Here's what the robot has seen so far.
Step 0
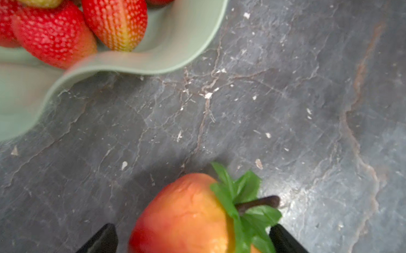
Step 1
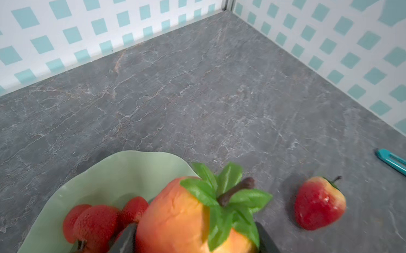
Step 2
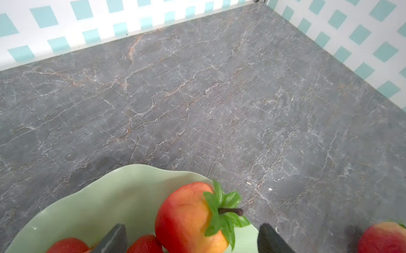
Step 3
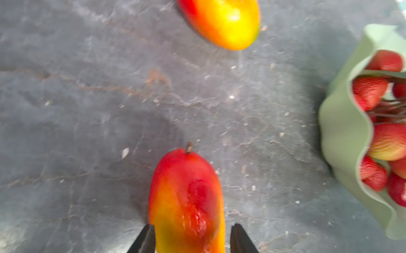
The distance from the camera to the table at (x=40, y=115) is 10cm.
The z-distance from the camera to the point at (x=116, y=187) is 12cm.
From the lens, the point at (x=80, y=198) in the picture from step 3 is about 11cm away.
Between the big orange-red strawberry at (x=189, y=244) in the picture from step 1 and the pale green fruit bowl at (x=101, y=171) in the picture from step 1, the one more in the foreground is the big orange-red strawberry.
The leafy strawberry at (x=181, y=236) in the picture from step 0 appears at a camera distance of 7cm.
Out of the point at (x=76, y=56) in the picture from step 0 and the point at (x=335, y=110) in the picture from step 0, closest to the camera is the point at (x=76, y=56) in the picture from step 0.
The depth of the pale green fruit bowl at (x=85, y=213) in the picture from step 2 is 15cm.
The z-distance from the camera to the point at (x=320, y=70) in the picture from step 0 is 14cm.
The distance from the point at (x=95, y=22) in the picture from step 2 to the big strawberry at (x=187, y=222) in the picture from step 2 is 39cm.
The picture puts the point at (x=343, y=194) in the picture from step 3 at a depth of 27cm.
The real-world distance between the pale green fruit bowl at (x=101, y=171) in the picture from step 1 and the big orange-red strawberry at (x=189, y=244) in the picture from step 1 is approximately 21cm.
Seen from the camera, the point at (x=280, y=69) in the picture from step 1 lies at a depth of 48cm.
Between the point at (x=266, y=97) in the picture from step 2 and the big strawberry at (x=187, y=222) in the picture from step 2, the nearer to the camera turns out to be the big strawberry at (x=187, y=222) in the picture from step 2.
